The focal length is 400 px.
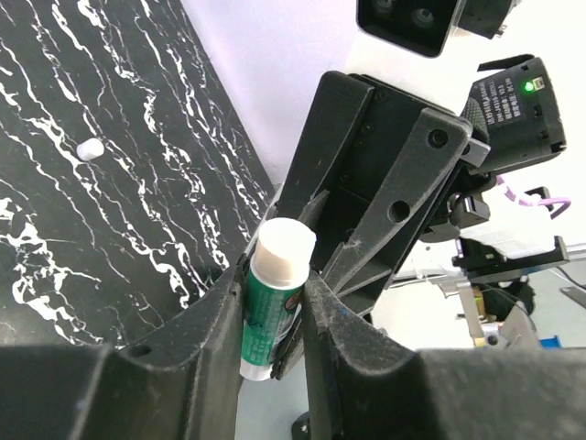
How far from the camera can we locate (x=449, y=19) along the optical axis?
0.508 feet

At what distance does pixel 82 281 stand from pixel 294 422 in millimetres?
492

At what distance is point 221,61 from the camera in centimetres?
75.3

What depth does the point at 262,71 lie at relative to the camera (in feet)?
2.490

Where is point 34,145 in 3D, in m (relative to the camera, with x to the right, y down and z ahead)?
(-0.260, -0.075, 0.385)

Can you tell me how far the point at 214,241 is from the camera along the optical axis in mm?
623

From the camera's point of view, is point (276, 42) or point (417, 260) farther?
point (276, 42)

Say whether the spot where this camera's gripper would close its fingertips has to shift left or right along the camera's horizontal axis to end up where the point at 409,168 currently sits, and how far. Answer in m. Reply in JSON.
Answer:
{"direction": "right", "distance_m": 0.056}

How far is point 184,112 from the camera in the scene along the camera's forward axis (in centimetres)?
62.8

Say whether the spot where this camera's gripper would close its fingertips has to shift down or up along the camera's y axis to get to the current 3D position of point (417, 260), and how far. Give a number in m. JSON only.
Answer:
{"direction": "down", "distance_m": 0.036}

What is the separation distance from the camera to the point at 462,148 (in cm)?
16.0

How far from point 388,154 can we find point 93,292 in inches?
14.20

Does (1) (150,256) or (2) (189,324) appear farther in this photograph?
(1) (150,256)

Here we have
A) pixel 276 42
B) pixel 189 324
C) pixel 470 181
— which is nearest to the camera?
pixel 189 324

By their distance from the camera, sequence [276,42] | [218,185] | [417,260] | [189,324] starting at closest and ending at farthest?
1. [189,324]
2. [417,260]
3. [218,185]
4. [276,42]

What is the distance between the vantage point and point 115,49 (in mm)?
519

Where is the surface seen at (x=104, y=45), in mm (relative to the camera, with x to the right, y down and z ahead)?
(-244, -226, 502)

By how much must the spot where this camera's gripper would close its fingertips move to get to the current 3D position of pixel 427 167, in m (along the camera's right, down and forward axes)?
(0.062, -0.040, 0.013)

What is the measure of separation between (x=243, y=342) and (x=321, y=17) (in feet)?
2.219

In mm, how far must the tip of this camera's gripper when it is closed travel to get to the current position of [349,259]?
34

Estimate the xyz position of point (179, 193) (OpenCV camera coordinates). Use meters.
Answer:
(-0.166, -0.038, 0.570)

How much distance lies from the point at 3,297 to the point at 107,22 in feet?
1.245

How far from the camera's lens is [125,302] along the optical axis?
443 millimetres

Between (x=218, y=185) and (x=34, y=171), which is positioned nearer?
(x=34, y=171)

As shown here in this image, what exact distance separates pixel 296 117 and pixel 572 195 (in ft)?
1.791

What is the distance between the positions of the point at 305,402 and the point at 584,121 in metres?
0.707

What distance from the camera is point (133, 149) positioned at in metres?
0.506
